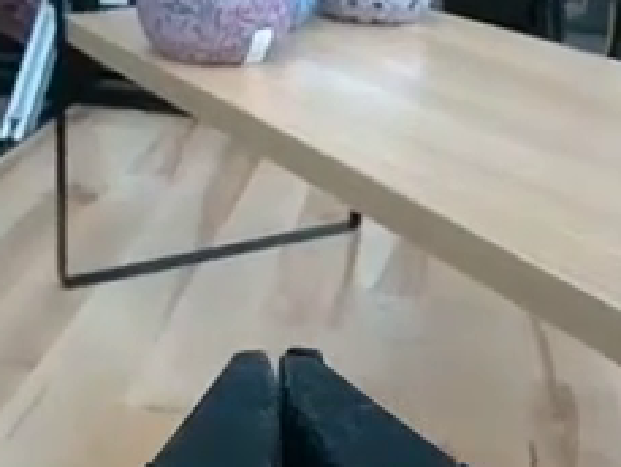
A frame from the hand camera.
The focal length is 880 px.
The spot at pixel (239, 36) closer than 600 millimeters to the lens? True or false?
True.
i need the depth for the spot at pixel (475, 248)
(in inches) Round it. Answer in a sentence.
In this image, the depth of the spot at pixel (475, 248) is roughly 8 inches.
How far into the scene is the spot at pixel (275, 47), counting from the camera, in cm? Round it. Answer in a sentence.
Measured from the camera, the spot at pixel (275, 47) is 38 centimeters away.
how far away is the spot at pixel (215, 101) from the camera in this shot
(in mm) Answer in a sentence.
In this image, the depth of the spot at pixel (215, 101) is roughly 305 millimeters.
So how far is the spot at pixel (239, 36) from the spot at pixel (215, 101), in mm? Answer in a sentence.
A straight line from the spot at pixel (239, 36) to the spot at pixel (215, 101) would be 41 millimeters long.
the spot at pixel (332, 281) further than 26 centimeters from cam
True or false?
True.
